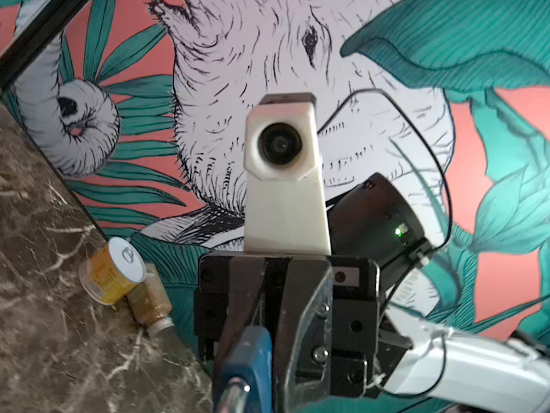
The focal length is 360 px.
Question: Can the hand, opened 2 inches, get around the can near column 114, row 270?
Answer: Nope.

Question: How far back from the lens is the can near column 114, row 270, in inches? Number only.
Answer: 20.1

